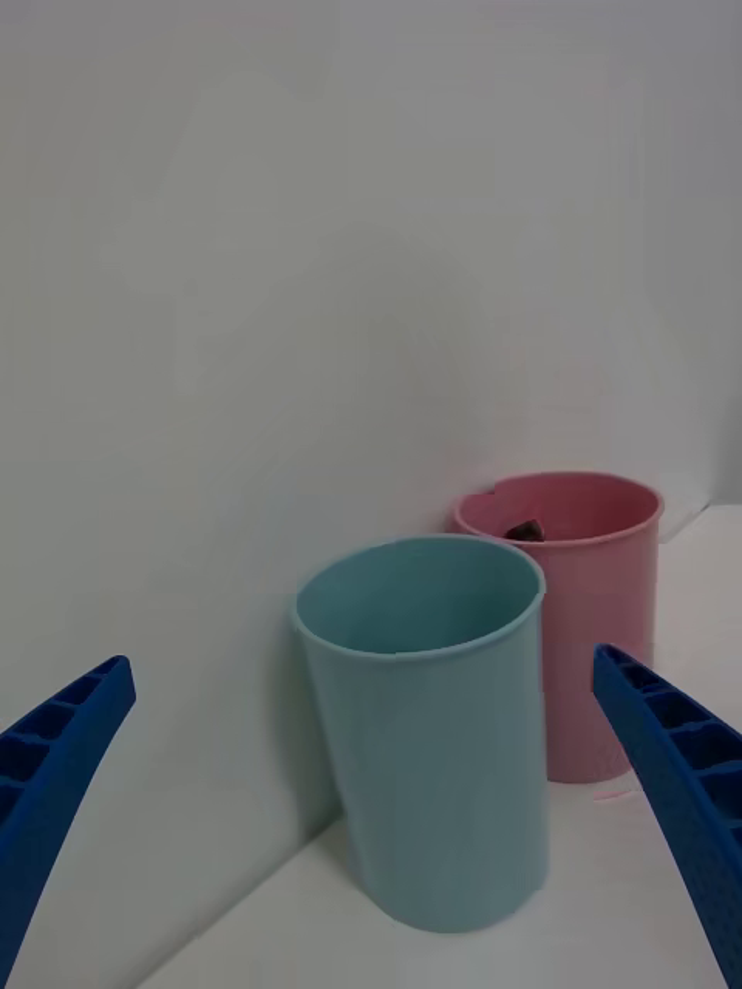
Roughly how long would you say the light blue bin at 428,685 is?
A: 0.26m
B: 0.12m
A
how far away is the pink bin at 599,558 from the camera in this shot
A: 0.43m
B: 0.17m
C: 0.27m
A
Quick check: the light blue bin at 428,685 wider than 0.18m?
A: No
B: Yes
A
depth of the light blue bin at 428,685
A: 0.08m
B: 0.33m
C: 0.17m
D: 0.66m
B
